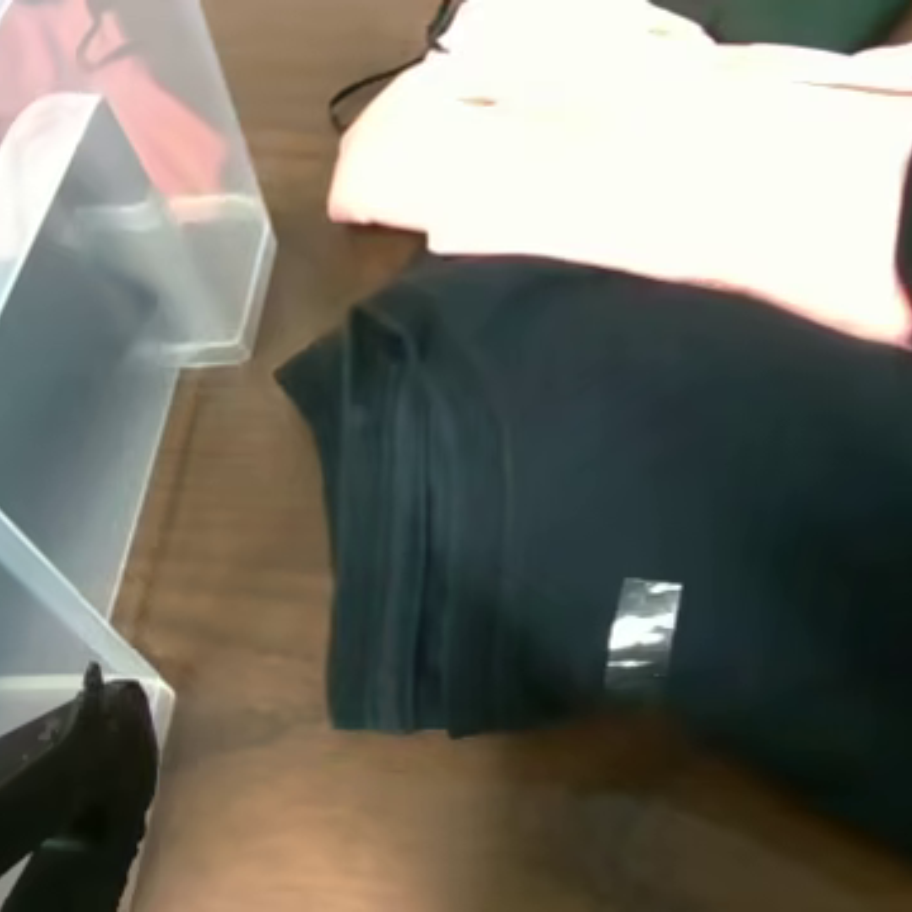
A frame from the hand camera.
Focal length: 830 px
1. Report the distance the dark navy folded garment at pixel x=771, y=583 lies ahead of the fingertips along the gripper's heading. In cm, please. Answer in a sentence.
I'd say 7 cm.
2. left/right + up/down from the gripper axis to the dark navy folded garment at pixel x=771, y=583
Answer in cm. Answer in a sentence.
Shift 4 cm to the right and 2 cm down.
